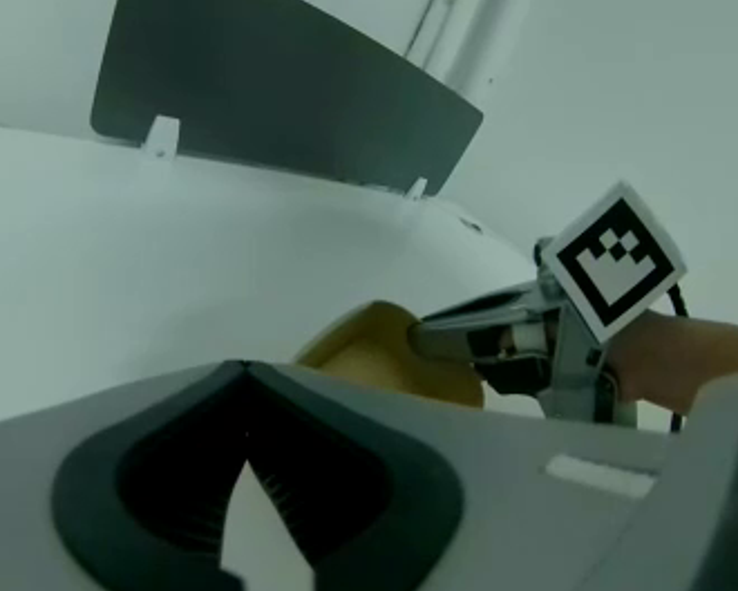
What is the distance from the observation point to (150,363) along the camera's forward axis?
18.3cm

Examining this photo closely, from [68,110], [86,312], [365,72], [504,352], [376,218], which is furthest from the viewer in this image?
[376,218]

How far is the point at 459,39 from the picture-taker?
0.581 metres

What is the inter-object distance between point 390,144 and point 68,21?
1.907 feet

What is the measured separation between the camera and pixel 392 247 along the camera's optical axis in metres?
0.526

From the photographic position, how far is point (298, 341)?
27.9 cm

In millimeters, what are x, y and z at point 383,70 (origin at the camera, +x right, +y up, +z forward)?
(45, 350, 477)

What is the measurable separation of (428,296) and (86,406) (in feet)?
1.420

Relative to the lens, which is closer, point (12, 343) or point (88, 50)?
point (12, 343)

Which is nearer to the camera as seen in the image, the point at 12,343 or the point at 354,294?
the point at 12,343

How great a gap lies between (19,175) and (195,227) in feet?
0.612

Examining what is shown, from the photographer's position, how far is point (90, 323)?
169 millimetres

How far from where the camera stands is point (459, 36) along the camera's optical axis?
0.579 metres

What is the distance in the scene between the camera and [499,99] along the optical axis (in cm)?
84.3

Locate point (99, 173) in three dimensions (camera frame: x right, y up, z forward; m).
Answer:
(-0.275, 0.116, 0.258)

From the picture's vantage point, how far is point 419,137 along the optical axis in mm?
666

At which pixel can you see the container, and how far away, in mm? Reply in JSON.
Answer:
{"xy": [388, 348], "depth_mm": 308}

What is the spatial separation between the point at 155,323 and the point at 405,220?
53.3 centimetres
